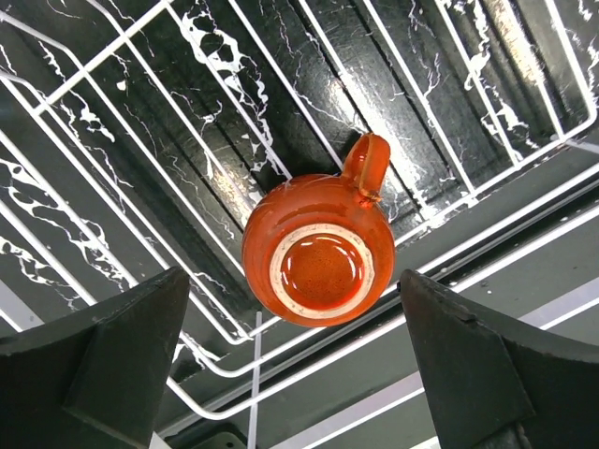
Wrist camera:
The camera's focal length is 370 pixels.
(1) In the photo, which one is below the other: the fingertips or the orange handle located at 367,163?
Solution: The fingertips
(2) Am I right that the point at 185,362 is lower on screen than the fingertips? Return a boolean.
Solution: True
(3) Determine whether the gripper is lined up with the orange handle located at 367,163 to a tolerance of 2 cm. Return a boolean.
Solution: False
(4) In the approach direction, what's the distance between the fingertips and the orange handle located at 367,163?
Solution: 6.0 cm
